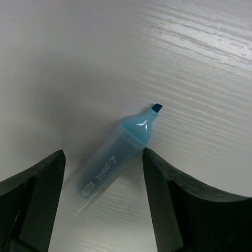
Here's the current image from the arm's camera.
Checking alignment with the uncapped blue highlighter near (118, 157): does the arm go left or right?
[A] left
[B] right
B
